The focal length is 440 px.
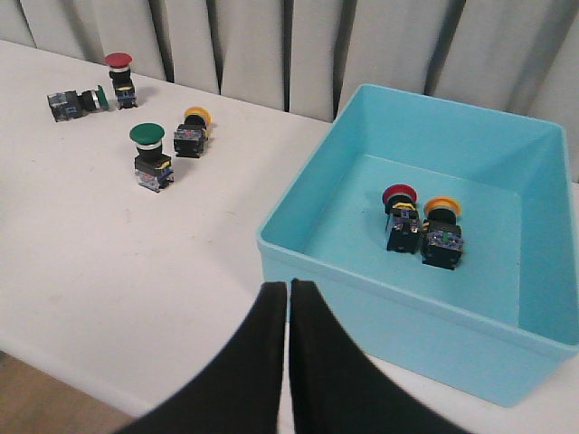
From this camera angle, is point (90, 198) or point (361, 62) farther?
point (361, 62)

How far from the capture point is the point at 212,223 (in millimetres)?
512

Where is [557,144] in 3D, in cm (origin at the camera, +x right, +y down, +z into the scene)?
(29.6, -6.8, 49.1)

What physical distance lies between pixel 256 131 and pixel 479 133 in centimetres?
30.4

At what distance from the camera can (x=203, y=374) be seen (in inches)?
2.82

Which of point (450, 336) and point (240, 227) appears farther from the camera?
point (240, 227)

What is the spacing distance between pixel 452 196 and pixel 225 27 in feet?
1.343

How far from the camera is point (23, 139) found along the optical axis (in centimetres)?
61.7

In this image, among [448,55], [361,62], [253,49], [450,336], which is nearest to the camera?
[450,336]

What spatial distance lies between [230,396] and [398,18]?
0.561 meters

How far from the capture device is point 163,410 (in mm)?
61

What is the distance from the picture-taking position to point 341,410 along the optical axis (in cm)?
6.2

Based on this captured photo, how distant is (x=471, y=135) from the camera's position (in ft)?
1.821

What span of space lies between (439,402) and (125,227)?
36.0 cm

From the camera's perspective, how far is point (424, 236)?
0.474m

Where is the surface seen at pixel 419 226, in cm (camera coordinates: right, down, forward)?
(13.9, 2.1, 46.7)

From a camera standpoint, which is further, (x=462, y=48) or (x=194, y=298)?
(x=462, y=48)

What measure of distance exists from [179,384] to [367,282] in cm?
17.9

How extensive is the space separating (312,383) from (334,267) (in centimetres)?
26.4

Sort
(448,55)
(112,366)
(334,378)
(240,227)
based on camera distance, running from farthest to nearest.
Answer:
1. (448,55)
2. (240,227)
3. (112,366)
4. (334,378)

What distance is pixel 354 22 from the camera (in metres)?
0.571

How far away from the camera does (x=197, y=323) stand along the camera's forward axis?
413 millimetres

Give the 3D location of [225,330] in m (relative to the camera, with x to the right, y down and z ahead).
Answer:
(-0.056, 0.114, 0.408)
